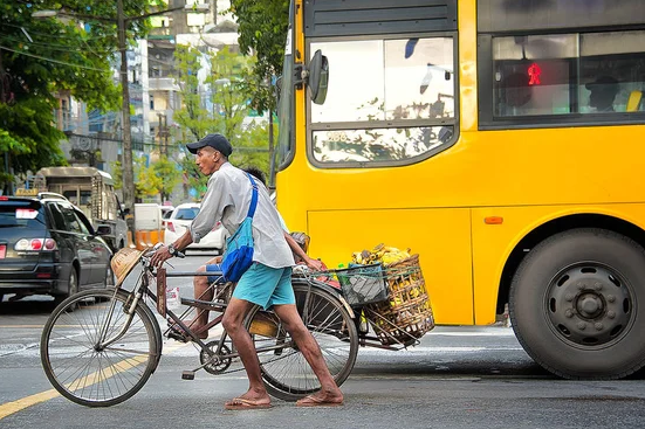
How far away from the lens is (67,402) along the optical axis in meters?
7.92

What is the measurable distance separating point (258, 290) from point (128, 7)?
33.9 m

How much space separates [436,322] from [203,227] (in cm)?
236

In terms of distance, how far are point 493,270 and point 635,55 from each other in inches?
73.2

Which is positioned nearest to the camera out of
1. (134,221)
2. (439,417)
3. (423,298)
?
(439,417)

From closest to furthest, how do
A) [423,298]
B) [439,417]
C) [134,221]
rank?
[439,417] → [423,298] → [134,221]

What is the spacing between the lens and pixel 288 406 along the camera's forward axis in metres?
7.59

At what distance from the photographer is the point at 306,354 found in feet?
24.7

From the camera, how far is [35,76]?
3804 cm

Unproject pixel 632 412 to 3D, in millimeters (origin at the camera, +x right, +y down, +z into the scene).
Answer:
(1789, 1141, 7137)

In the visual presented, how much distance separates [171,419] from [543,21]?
405 centimetres

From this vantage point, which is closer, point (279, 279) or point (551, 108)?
point (279, 279)

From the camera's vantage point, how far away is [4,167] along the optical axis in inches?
1499

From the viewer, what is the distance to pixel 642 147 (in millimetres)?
8836

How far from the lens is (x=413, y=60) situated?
358 inches

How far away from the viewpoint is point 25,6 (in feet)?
121

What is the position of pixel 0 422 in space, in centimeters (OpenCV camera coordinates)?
(-185, 119, 708)

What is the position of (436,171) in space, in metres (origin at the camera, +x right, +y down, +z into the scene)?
(0.83, -0.32, 9.01)

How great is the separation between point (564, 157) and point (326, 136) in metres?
1.75

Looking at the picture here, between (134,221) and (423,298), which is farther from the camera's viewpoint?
(134,221)

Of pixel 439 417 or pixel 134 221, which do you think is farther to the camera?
pixel 134 221

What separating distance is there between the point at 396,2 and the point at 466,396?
119 inches

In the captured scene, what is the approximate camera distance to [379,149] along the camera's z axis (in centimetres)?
909
